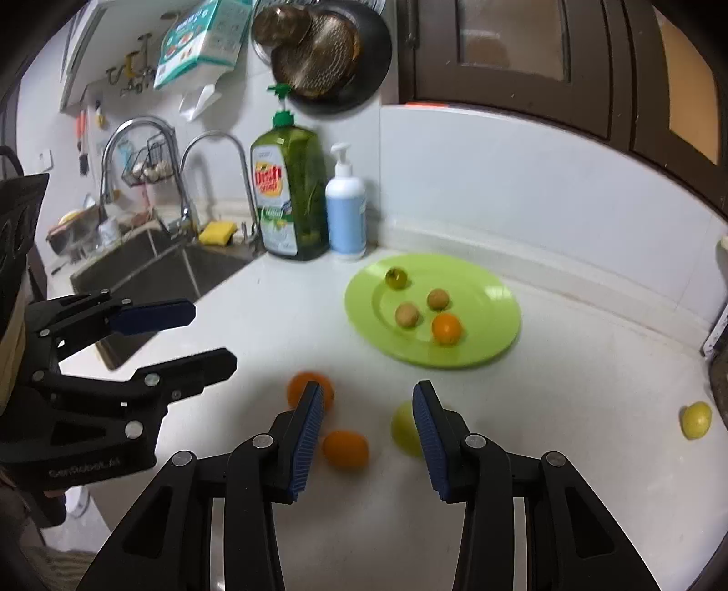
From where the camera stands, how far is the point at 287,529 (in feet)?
0.515

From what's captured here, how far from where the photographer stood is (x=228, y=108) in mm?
455

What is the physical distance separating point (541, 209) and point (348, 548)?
461mm

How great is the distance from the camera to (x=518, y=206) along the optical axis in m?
0.356

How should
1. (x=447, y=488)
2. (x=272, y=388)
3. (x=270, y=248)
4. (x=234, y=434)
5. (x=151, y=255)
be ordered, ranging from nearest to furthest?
(x=447, y=488)
(x=234, y=434)
(x=272, y=388)
(x=270, y=248)
(x=151, y=255)

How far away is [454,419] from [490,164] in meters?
0.383

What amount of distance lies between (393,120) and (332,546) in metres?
0.516

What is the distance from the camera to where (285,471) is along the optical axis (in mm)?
69

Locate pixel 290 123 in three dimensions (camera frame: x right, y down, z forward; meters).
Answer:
(-0.118, -0.287, 0.346)

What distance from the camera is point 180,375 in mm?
105

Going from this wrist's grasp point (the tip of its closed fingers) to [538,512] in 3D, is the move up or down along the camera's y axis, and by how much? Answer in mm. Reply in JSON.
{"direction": "down", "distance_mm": 17}

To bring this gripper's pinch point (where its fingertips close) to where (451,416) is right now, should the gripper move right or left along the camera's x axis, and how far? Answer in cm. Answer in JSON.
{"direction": "right", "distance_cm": 2.9}

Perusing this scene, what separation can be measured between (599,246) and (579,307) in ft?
0.340

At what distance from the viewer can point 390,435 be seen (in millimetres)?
225

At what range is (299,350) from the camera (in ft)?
0.998

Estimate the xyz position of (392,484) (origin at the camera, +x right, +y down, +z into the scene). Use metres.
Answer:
(0.019, 0.134, 0.189)

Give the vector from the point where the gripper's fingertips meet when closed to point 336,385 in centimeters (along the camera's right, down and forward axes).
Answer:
(-3.1, 3.5, 13.8)

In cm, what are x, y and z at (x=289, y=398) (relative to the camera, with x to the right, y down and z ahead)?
(-6.6, 7.3, 22.4)

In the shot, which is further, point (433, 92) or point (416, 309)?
point (433, 92)

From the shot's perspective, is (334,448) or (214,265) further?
(214,265)

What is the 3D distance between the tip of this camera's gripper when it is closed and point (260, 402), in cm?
16.8

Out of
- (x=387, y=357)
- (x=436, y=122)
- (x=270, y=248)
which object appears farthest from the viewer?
(x=270, y=248)

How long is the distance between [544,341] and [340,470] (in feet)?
0.921

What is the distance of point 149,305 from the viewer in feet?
0.436

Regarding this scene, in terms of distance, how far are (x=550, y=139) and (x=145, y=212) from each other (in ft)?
4.244

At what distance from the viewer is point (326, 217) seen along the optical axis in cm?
42.2

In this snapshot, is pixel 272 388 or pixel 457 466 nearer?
pixel 457 466
